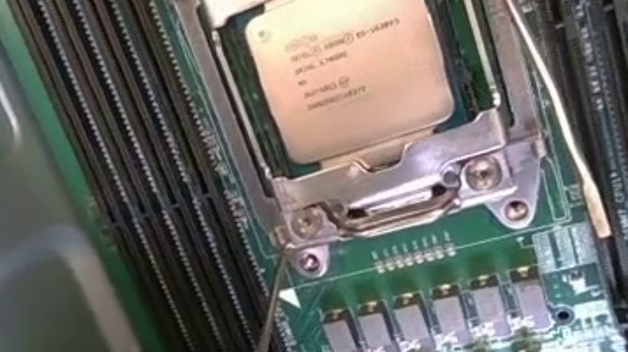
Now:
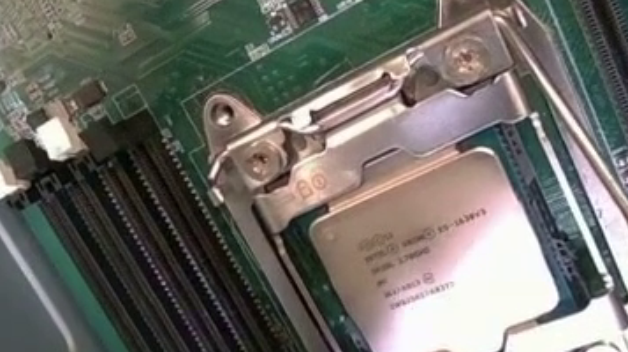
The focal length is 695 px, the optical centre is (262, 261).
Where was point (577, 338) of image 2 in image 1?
[465, 150]
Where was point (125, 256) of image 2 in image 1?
[76, 45]
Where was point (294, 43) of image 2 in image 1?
out of view
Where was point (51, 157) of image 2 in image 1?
out of view
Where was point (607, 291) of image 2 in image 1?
[494, 106]
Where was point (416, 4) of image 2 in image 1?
out of view
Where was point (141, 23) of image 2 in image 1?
out of view
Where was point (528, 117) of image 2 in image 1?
out of view
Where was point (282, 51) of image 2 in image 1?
out of view
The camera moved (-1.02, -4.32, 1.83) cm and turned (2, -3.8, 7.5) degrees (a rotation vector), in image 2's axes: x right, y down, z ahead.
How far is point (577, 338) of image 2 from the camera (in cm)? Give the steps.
In image 1: (465, 150)
Lens distortion: small
Corrected for the turn = (465, 150) rotated by (-2, 3.8, -7.5) degrees = (500, 144)
Disparity in y = 144 - 338 = -194 px
Pixels from centre = 144 - 261 = -117 px
Depth = (focal length · move down - pixels from centre · move ahead) / disparity = (695 · (-4.32) - (-117) · 1.83) / (-194) = (-3002.4 - (-214.11)) / (-194) = -2788.29 / (-194) = 14.4 cm
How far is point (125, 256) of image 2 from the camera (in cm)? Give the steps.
In image 1: (76, 45)
Lens distortion: small
Corrected for the turn = (76, 45) rotated by (-2, 3.8, -7.5) degrees = (102, 97)
Disparity in y = 97 - 256 = -159 px
Pixels from centre = 97 - 261 = -164 px
Depth = (focal length · move down - pixels from centre · move ahead) / disparity = (695 · (-4.32) - (-164) · 1.83) / (-159) = (-3002.4 - (-300.12)) / (-159) = -2702.28 / (-159) = 17.0 cm
